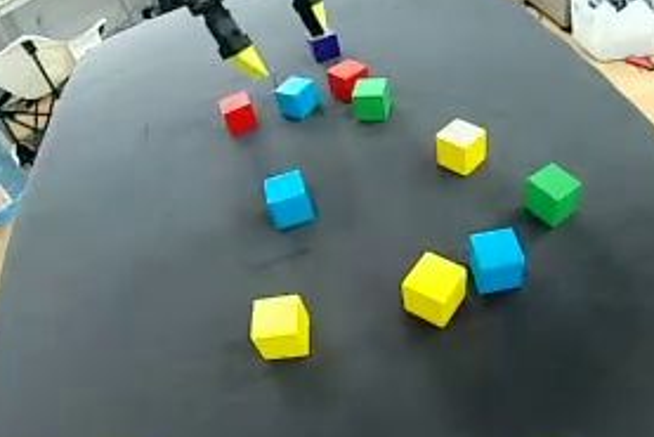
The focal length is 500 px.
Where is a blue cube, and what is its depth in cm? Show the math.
Position in the image: (499, 263)
Edges: (493, 232), (503, 291)
Apparent span = √((503 - 493)² + (291 - 232)²) = 60 px
True span ≈ 3.9 cm
Depth = focal length × true span / apparent span = 500 × 3.9 / 60 = 32.5 cm
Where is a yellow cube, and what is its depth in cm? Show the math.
Position in the image: (435, 279)
Edges: (420, 317), (449, 260)
Apparent span = √((449 - 420)² + (317 - 260)²) = 64 px
True span ≈ 4.0 cm
Depth = focal length × true span / apparent span = 500 × 4.0 / 64 = 31.2 cm
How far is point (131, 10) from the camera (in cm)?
268.7
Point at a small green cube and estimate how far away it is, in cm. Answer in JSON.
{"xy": [551, 197], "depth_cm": 33.0}
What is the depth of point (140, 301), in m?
0.382
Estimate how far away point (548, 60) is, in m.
0.479
